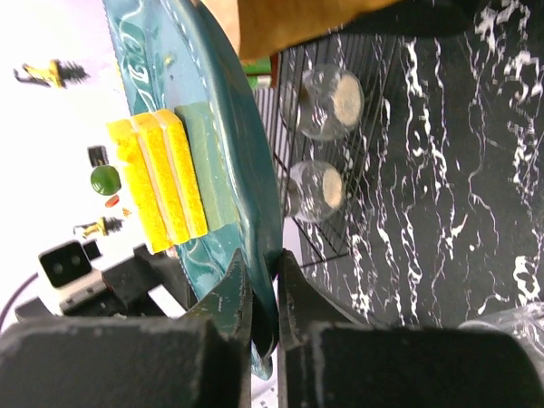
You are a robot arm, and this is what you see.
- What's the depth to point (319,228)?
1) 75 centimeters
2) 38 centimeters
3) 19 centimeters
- 1
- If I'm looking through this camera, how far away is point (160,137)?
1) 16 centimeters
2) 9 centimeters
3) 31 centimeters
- 1
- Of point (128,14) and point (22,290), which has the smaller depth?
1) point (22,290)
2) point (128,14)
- 2
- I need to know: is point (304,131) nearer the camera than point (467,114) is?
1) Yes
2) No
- 2
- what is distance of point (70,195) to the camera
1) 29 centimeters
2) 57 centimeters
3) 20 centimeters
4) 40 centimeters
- 2
